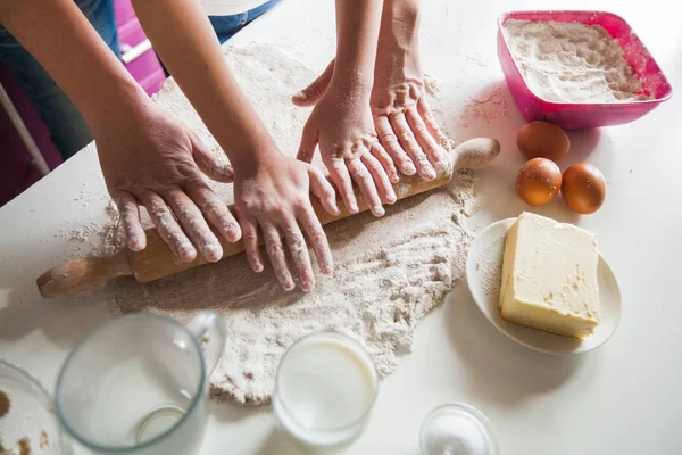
Q1. For the log: distance between the block of butter at 550,276 and the pink plastic container at 587,109, in m?
A1. 0.222 m

Q2. How far is the white plate at 521,333 from the wooden rolling pin at 166,261, in m?
A2. 0.307 m

Q3. farther from camera: the wooden rolling pin or the pink plastic container?
A3. the pink plastic container

